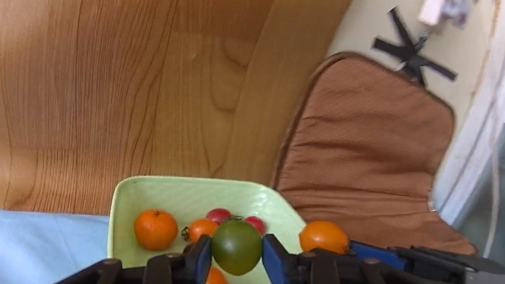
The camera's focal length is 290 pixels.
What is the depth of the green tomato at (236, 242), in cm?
14.2
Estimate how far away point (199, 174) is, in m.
0.35
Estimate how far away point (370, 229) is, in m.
0.36
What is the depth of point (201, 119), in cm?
31.6
